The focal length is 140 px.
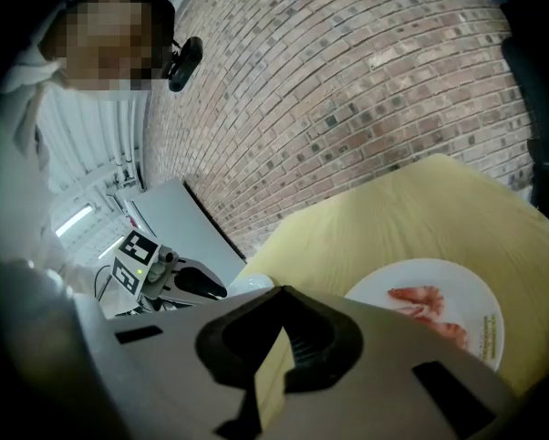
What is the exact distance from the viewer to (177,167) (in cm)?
125.5

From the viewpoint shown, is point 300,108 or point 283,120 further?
point 283,120

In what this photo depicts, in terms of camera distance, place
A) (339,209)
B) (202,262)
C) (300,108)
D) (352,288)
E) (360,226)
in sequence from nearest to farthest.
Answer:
(352,288)
(360,226)
(339,209)
(300,108)
(202,262)

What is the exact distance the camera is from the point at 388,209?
218 mm

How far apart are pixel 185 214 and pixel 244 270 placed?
113.8 cm

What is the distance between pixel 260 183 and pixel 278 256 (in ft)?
1.97

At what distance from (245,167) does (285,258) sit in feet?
2.28

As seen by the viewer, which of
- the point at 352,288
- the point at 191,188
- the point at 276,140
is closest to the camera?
the point at 352,288

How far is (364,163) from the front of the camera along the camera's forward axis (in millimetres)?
495

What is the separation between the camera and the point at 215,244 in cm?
135.5

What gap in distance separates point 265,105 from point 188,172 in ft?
3.41

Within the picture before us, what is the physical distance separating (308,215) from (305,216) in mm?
11

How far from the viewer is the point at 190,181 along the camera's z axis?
126.4cm

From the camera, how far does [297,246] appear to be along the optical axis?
1.097 feet

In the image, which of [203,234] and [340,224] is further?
[203,234]

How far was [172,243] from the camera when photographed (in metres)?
1.07

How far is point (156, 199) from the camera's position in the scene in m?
1.04

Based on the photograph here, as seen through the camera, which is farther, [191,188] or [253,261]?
[191,188]

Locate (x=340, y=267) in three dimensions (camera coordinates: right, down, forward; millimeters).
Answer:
(100, 74, 190)

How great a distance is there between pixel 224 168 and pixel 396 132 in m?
1.00

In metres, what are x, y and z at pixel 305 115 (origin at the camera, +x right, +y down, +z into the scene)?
(0.132, -0.455, 0.501)

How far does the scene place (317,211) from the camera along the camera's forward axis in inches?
17.59

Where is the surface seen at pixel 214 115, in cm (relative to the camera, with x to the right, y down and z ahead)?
(-38.3, -65.1, 70.3)
